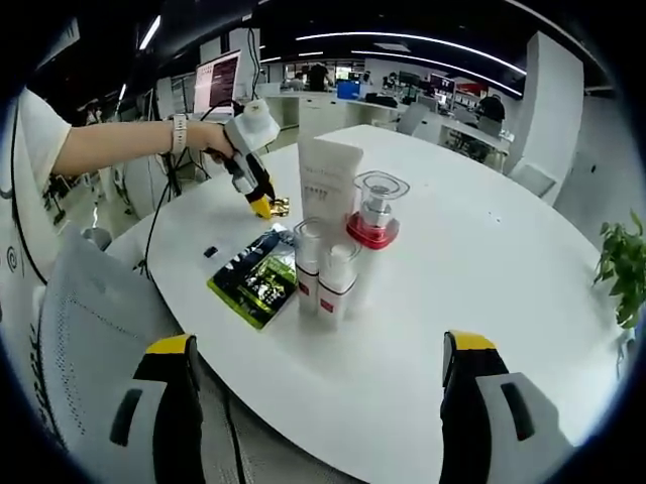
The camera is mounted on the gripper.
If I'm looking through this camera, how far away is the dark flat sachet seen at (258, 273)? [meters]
0.288 meters
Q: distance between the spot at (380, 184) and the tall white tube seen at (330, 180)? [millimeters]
41 millimeters
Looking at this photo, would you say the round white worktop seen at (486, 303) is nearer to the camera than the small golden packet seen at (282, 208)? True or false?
true
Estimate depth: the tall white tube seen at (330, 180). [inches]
6.6 inches
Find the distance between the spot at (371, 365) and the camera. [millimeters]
199 millimeters
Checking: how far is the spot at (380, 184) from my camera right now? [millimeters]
151 millimeters
